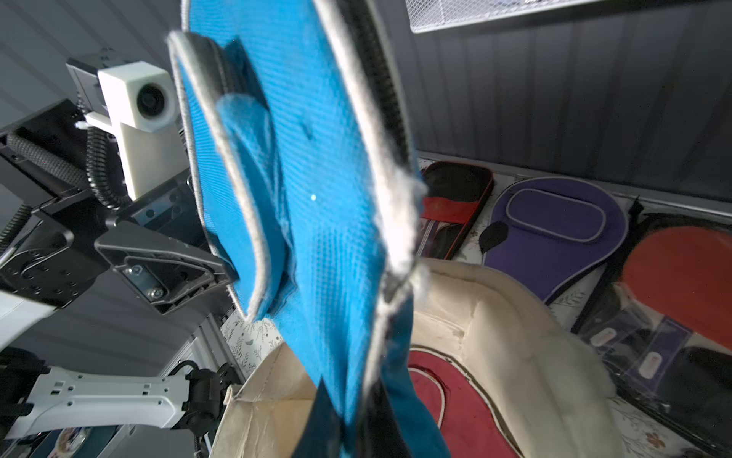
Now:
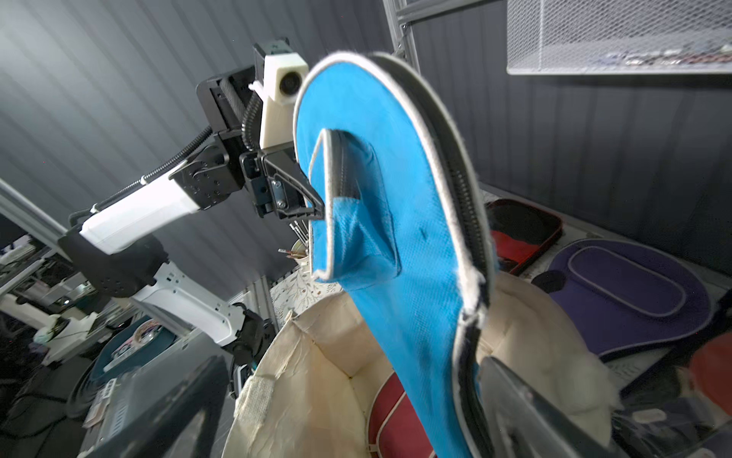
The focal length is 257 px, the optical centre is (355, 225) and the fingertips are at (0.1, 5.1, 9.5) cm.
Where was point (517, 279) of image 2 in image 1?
[476, 263]
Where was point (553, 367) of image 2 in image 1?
[534, 354]
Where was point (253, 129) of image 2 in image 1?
[110, 179]
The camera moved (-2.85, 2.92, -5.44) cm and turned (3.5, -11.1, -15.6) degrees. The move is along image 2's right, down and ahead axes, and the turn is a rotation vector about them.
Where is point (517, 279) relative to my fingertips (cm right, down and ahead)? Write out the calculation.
Match in image 1: (476, 263)
Lens distortion: small
With the camera's turn undone = (476, 263) rotated by (-3.5, 11.1, 15.6) degrees = (526, 327)
Disparity in y = 327 - 279 = 48 px
Pixels from centre = 327 - 225 = 102 px
Depth = (focal length * move down - pixels from centre * move ahead) / disparity = (257 * 2.92 - 102 * (-5.44)) / 48 = (750.44 - (-554.88)) / 48 = 1305.32 / 48 = 27.2 cm
Right of the camera: about 17.3 cm
Down from the camera: about 5.4 cm
From the fingertips = (right, down, depth) - fingertips = (17.3, 5.4, 27.2) - (0.1, 5.1, 9.5) = (17.2, 0.3, 17.7) cm
Would the fingertips close on that exact spot? no
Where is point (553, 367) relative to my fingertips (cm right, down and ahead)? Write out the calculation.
Match in image 1: (534, 354)
Lens distortion: small
With the camera's turn undone = (534, 354) rotated by (-3.5, 11.1, 15.6) degrees = (574, 459)
Disparity in y = 459 - 367 = 92 px
Pixels from centre = 459 - 225 = 234 px
Depth = (focal length * move down - pixels from centre * move ahead) / disparity = (257 * 2.92 - 234 * (-5.44)) / 92 = (750.44 - (-1272.96)) / 92 = 2023.4 / 92 = 22.0 cm
Right of the camera: about 17.0 cm
Down from the camera: about 11.4 cm
From the fingertips = (right, down, depth) - fingertips = (17.0, 11.4, 22.0) - (0.1, 5.1, 9.5) = (16.9, 6.3, 12.5) cm
Would the fingertips close on that exact spot? no
